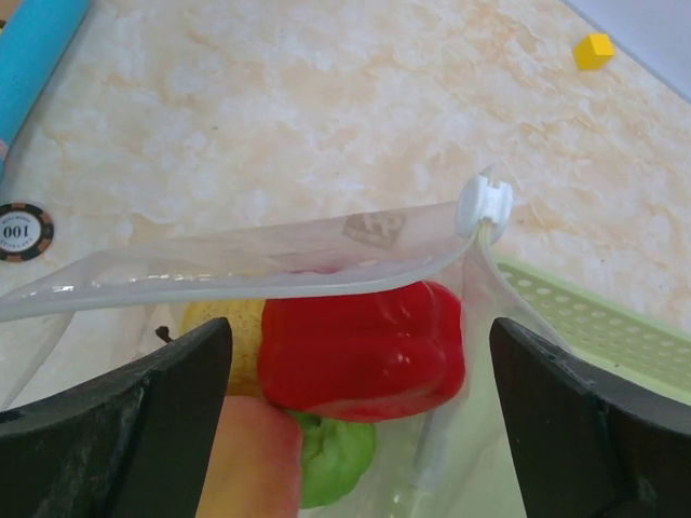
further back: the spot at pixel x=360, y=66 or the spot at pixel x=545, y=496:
the spot at pixel x=360, y=66
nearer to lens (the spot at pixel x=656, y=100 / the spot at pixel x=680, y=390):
the spot at pixel x=680, y=390
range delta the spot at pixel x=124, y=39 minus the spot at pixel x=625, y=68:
-12.1 cm
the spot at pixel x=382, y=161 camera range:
38.6 cm
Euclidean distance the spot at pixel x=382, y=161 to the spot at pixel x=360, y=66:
9.2 cm
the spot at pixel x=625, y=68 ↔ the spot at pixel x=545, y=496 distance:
53.2 cm
